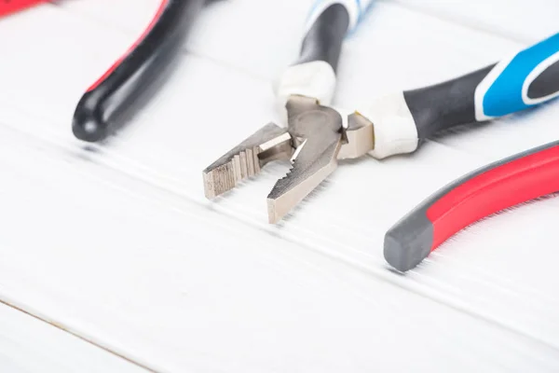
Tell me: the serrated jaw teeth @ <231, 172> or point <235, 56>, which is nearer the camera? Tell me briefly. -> Pretty sure it's the serrated jaw teeth @ <231, 172>.
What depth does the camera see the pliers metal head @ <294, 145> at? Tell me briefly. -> That's 51.9cm.
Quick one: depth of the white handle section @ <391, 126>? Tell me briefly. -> About 52.1cm.
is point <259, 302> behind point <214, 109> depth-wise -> no
